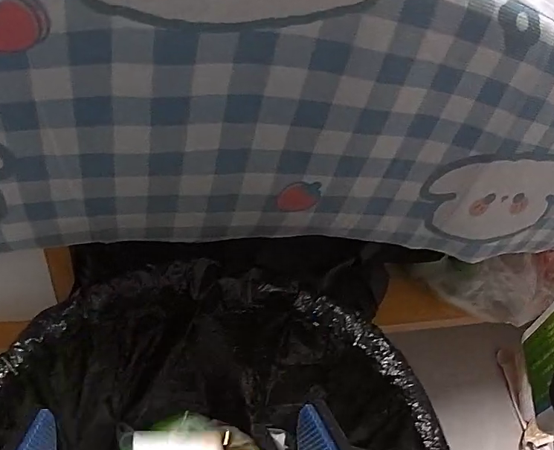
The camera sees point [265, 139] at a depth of 20.0 centimeters.
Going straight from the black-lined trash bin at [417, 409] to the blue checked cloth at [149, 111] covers 22.2 centimeters.
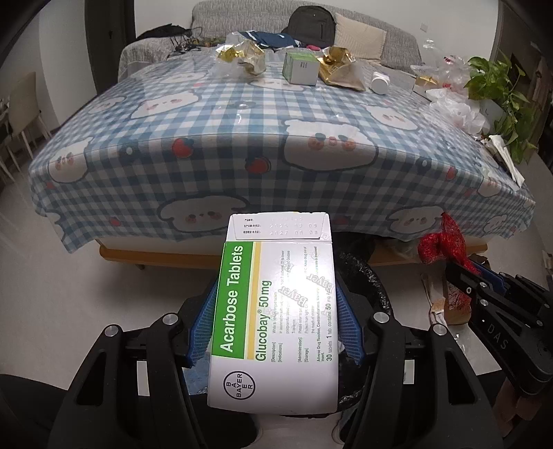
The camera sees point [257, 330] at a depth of 9.1 centimeters.
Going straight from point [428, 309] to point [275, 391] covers 73.5 centimeters.
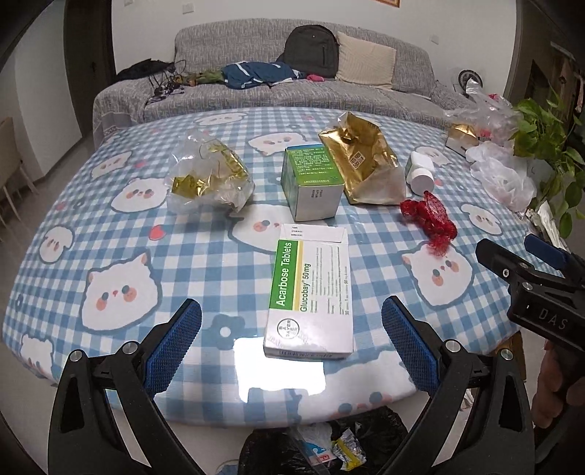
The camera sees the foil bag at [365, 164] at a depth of 27.5 centimeters.
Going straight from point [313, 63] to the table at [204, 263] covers 141.0 centimeters.
